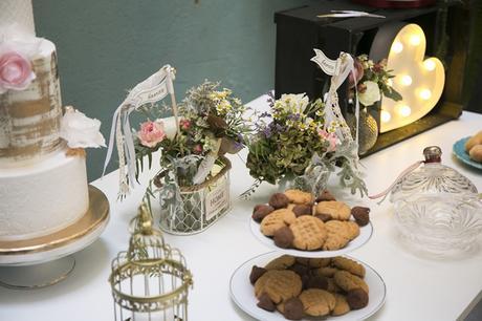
Counting whichever dimension is longest, which is bigger, the paper tag at column 217, row 198 or the ribbon streamer at column 124, row 126? -> ribbon streamer
Wider than 0.4 m? I mean the flower arrangement at column 299, row 147. Return a boolean. -> False
Which is closer to where the photo was taken from, the plate of cookies at column 310, row 225 or the glass dome lid? -> plate of cookies
Checking: how far is the ribbon streamer at column 124, row 126 from my camera right now? Answer in m. -> 2.00
Tell me the width of the ribbon streamer at column 124, row 126 in the real world. Answer in m. -> 0.12
Check the length of the white plate at column 313, row 254. Answer in m. -> 0.18
How much does the glass dome lid measure along its longest side? Answer in m. -> 0.14
